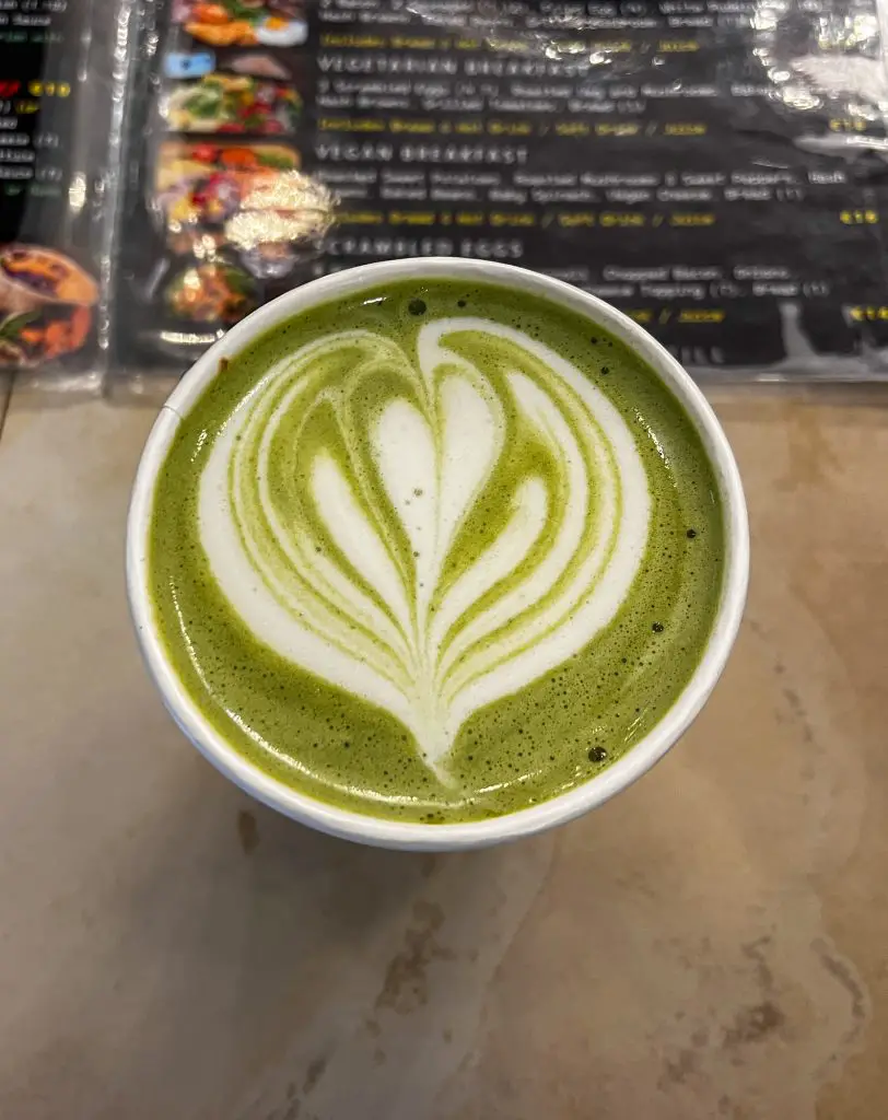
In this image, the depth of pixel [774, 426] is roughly 24.4 centimetres.
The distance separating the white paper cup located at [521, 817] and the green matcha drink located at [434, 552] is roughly 4.2 centimetres.
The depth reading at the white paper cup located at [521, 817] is 16.9 centimetres.
